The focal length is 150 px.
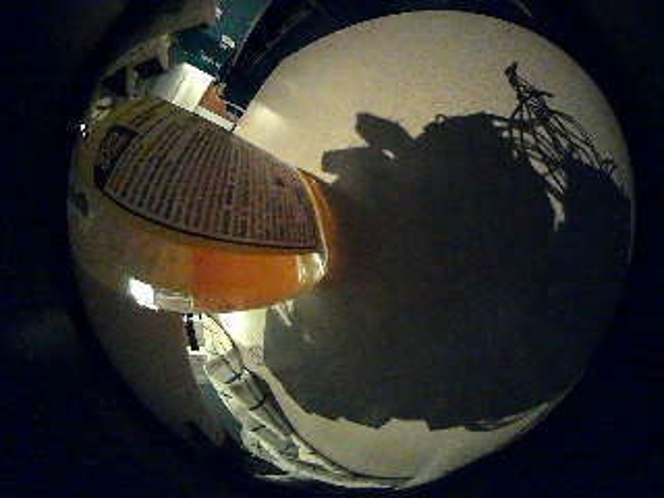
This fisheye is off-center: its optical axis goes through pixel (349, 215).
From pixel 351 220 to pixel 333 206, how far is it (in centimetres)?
1.5

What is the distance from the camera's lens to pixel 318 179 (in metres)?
0.09

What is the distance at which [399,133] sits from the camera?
0.227 ft

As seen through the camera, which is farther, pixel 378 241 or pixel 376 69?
pixel 376 69

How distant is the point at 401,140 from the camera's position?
0.222ft

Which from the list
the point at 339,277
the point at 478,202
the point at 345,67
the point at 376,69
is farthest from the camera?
the point at 345,67

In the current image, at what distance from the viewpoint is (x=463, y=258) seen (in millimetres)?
45

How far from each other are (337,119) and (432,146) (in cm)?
6.8

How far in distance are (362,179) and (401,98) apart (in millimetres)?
52

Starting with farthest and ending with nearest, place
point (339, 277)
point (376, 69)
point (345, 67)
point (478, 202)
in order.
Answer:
point (345, 67) → point (376, 69) → point (339, 277) → point (478, 202)

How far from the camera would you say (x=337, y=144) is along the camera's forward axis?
3.57 inches

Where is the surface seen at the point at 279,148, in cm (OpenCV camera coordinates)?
(-7.0, -5.8, 13.5)

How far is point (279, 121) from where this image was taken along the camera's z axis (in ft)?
0.52

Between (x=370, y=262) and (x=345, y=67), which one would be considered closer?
(x=370, y=262)

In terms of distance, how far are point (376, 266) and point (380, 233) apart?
14 mm

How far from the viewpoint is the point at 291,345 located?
2.96 inches

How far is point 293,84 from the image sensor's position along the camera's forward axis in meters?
0.18

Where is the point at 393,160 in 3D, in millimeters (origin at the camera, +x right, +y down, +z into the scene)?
(18, -22, 68)

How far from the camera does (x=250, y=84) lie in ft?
4.63

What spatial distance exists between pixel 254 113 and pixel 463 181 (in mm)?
405

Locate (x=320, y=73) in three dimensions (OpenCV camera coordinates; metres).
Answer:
(-0.037, -0.155, 0.139)

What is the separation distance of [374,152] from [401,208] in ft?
0.10

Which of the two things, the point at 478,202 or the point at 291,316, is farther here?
the point at 291,316
